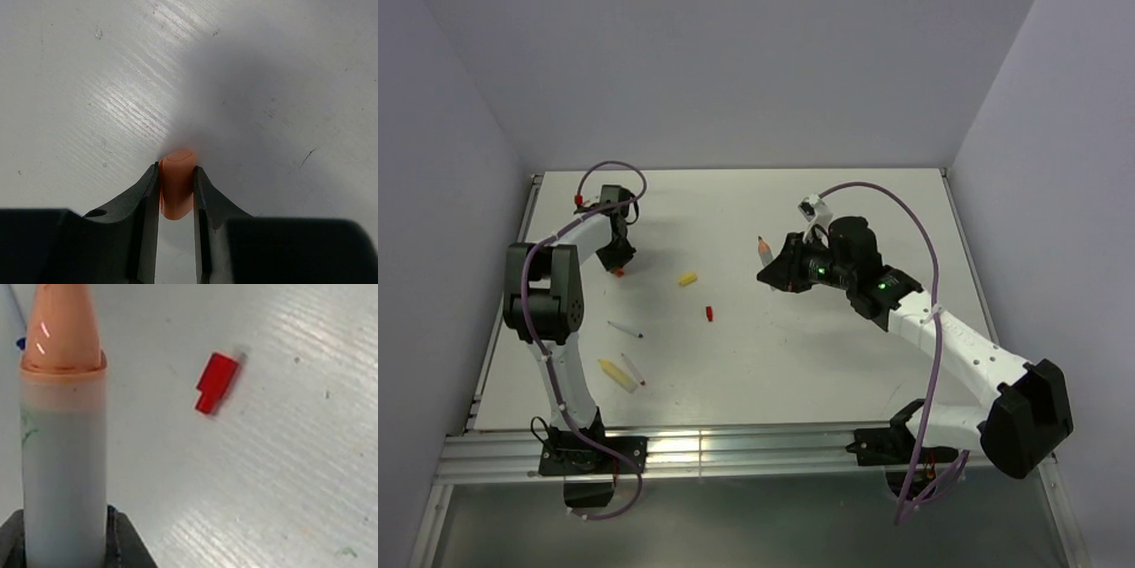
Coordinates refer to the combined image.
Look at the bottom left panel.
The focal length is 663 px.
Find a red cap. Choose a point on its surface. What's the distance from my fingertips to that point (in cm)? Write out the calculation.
Where the fingertips would meet: at (69, 526), depth ≈ 14.9 cm
Red cap: at (219, 378), depth ≈ 36.6 cm
Forward = object depth - fingertip depth = 36.6 - 14.9 = 21.7 cm
Right of the fingertips ≈ 7.5 cm
Down from the fingertips ≈ -5.4 cm
Straight-line distance = sqrt(forward^2 + right^2 + down^2) = sqrt(21.7^2 + 7.5^2 + (-5.4)^2) = 23.6 cm
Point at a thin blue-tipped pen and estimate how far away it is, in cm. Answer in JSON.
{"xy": [12, 298], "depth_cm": 49.3}
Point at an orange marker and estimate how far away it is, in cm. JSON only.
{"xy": [63, 431], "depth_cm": 10.4}
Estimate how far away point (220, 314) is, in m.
0.38
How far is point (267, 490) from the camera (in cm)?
35.0
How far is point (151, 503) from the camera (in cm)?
39.2
